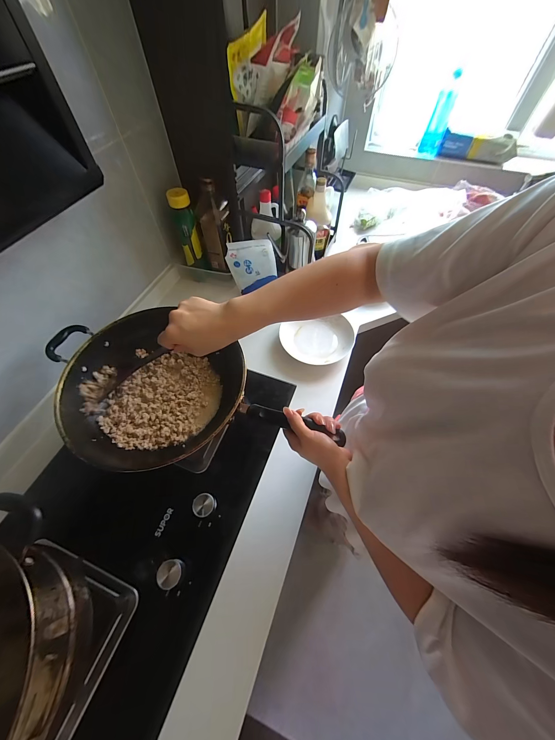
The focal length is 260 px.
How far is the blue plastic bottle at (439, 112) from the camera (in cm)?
94.9
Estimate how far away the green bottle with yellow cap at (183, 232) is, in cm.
72.4
